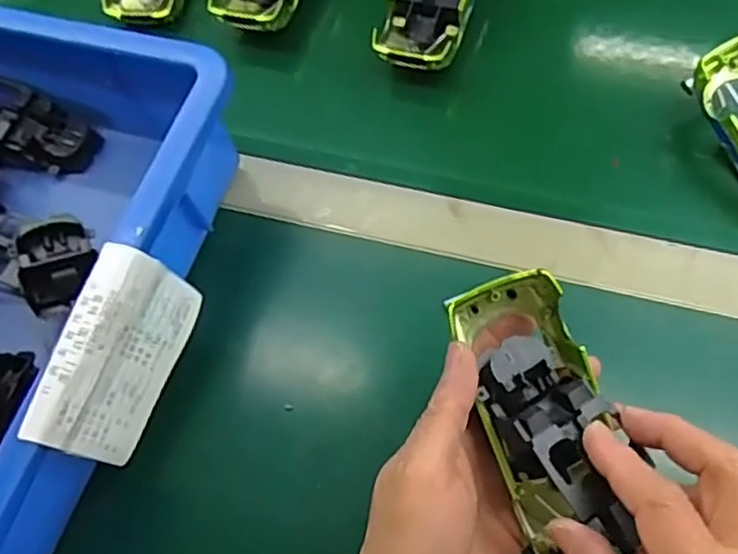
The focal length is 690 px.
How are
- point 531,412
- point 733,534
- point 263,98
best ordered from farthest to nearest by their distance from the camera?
point 263,98 → point 531,412 → point 733,534

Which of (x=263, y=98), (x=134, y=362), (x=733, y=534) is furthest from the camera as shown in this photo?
(x=263, y=98)

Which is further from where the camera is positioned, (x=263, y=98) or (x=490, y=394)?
(x=263, y=98)

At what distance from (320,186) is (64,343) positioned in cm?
17.7

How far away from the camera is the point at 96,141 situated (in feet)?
1.605

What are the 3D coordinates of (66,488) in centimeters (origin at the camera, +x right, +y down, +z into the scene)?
(-15.0, 10.8, 36.1)

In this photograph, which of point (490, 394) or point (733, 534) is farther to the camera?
point (490, 394)

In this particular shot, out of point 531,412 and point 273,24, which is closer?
point 531,412

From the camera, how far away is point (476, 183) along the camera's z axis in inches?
19.23

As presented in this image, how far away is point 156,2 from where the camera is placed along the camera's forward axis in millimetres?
564

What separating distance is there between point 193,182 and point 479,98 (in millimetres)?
225

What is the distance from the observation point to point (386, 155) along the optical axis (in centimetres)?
49.6

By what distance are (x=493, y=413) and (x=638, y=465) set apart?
67 mm

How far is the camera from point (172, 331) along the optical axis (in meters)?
0.386

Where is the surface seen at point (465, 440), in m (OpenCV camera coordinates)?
(0.042, 0.070, 0.285)

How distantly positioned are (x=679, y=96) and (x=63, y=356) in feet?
1.288

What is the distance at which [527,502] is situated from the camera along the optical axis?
11.87 inches

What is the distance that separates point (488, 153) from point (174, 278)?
0.777 ft

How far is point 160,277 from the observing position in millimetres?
375

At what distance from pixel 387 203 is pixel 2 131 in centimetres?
24.2

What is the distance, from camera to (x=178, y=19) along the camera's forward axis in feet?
1.820

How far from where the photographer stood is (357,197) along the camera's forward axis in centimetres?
44.0

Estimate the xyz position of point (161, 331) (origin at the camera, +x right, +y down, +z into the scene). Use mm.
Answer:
(-106, 31, 381)
